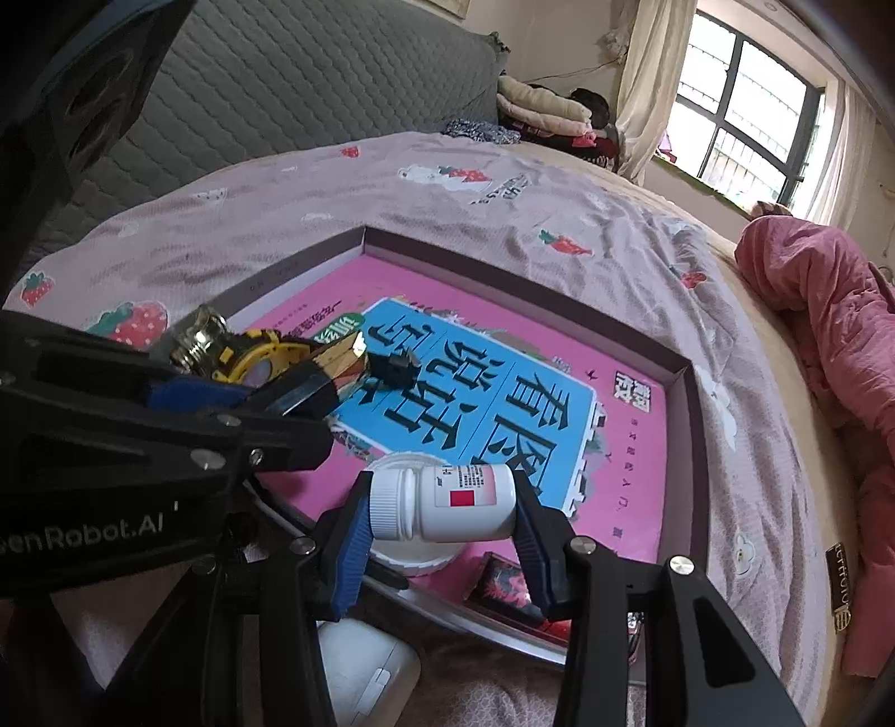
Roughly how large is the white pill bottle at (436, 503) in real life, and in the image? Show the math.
Physical size ≈ 4.5 cm
Opposite edges: (369, 505), (515, 502)
Size in pixels = √((515 - 369)² + (505 - 502)²) = 146 px
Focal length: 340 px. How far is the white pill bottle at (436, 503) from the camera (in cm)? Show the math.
Depth = focal length × physical size / size in pixels = 340 × 4.5 / 146 = 10.5 cm
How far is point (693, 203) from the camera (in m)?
1.85
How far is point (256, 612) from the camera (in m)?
0.06
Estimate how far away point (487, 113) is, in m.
1.26
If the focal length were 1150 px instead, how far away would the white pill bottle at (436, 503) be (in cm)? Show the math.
Depth = focal length × physical size / size in pixels = 1150 × 4.5 / 146 = 35.4 cm
